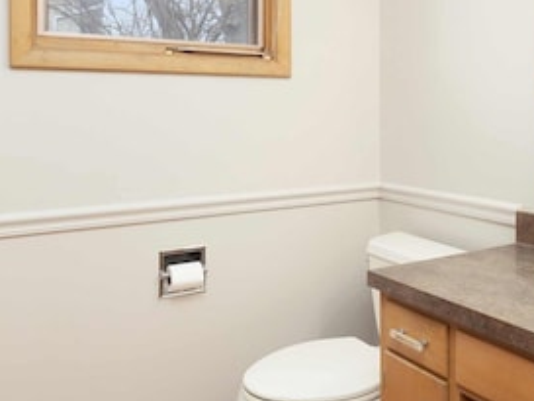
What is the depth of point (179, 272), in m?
1.825
